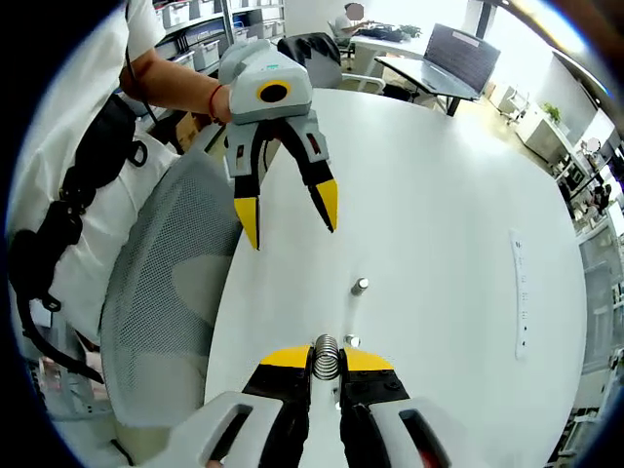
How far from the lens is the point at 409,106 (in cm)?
51.1

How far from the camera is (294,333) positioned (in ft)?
0.92

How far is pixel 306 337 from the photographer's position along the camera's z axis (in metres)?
0.28

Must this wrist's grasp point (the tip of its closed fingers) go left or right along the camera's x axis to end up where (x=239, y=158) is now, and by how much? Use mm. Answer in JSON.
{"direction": "left", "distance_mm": 81}

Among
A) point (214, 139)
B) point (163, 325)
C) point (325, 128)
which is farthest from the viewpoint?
point (214, 139)

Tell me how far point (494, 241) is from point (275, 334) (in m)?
0.47

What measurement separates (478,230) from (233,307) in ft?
1.59

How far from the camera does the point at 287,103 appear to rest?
0.15 m

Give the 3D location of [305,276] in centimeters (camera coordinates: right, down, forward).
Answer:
(-2.4, 4.1, 31.2)

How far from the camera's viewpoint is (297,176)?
1.262 ft

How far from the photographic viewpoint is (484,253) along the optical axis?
32.3cm

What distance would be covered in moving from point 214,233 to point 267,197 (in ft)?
0.38

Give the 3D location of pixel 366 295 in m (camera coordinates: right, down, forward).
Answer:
(0.067, 0.069, 0.300)

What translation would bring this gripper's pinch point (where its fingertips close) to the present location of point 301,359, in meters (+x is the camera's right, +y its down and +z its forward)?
(-0.013, -0.010, -0.037)

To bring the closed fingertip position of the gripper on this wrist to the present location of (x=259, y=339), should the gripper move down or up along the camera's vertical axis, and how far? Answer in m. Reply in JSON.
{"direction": "down", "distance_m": 0.071}

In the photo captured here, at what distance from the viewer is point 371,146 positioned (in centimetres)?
42.0

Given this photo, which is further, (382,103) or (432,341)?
(382,103)

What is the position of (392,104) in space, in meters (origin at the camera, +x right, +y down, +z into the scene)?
(0.224, -0.457, 0.509)

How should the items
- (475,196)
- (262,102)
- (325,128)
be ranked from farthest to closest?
(325,128), (475,196), (262,102)

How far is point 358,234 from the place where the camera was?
1.107 ft

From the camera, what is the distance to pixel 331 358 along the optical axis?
0.10m

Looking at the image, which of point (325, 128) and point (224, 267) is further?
point (325, 128)

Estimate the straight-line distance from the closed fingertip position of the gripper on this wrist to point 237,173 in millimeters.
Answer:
162

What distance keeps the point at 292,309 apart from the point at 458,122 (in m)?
0.77

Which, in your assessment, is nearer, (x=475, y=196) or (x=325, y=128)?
(x=475, y=196)

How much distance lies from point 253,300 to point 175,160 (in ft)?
0.85

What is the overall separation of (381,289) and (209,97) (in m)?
0.37
